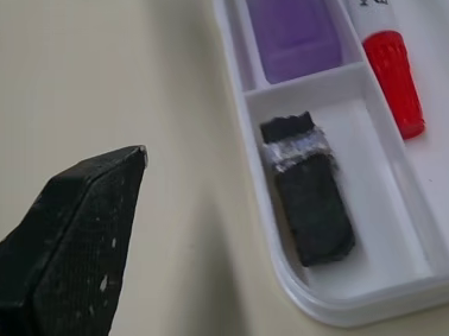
true width of the small dark grey stub at [308, 189]	1.7 centimeters
farther target (the purple highlighter at [283, 4], the pencil case at [448, 216])	the purple highlighter
